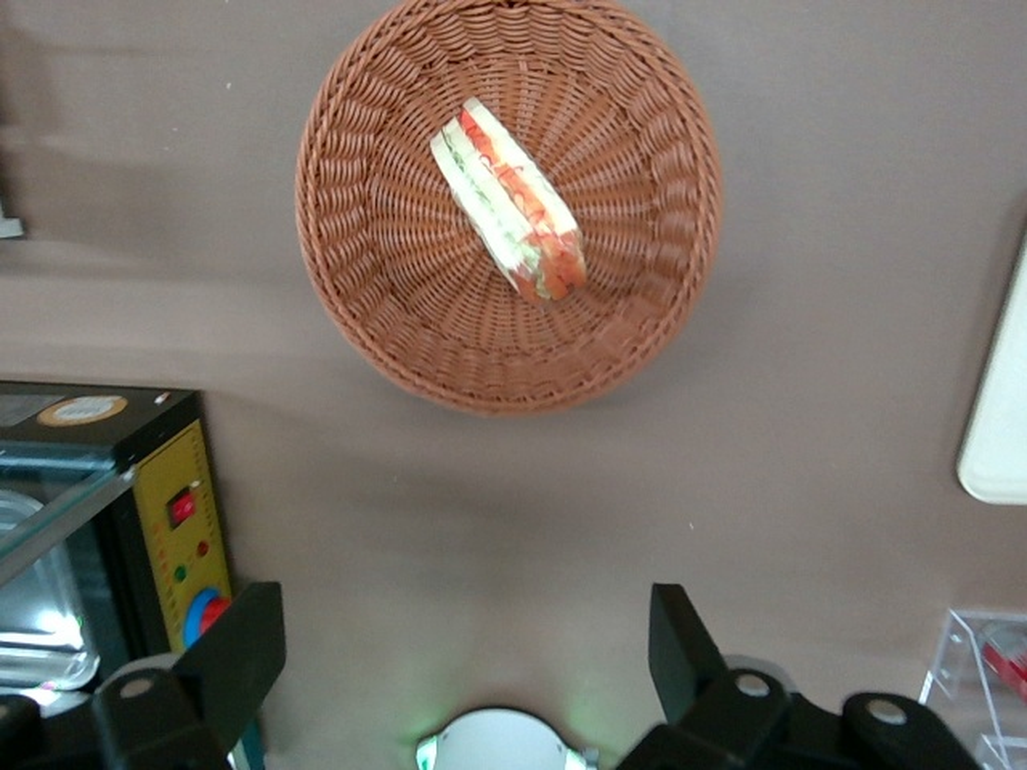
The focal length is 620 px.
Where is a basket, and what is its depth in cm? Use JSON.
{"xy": [371, 320], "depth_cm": 48.0}
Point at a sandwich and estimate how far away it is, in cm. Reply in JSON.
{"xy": [507, 199], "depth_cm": 38.3}
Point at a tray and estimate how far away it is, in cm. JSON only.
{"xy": [997, 408], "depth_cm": 50.6}
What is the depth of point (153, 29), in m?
0.454
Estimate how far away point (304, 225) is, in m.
0.438
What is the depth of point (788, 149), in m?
0.451
